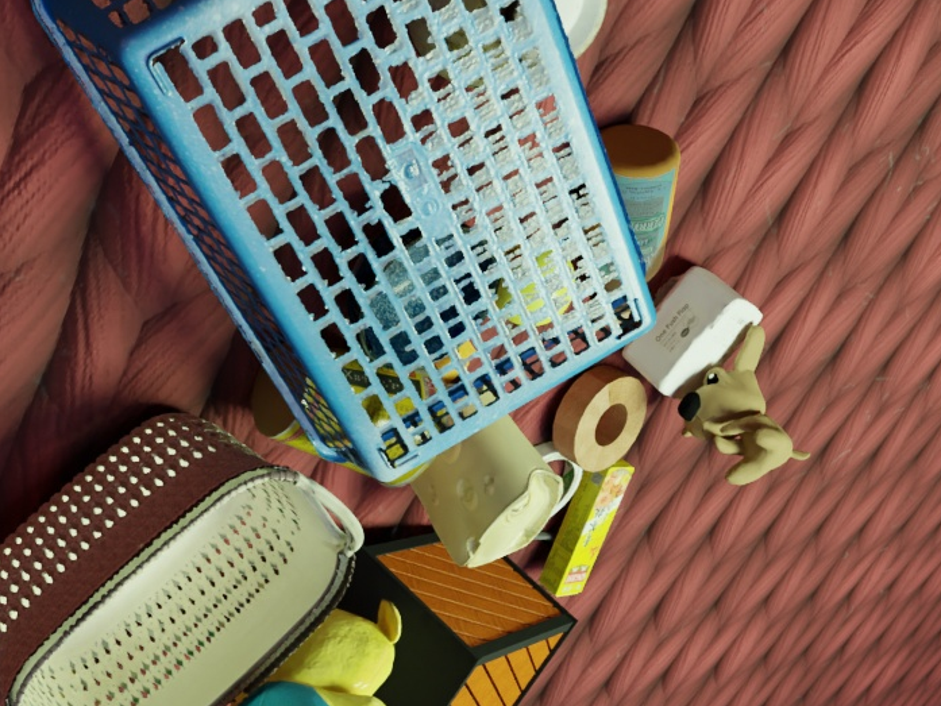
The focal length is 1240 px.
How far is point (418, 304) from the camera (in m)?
0.824
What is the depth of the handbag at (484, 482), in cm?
98.4
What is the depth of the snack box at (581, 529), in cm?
122.0
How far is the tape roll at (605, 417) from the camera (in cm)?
111.7
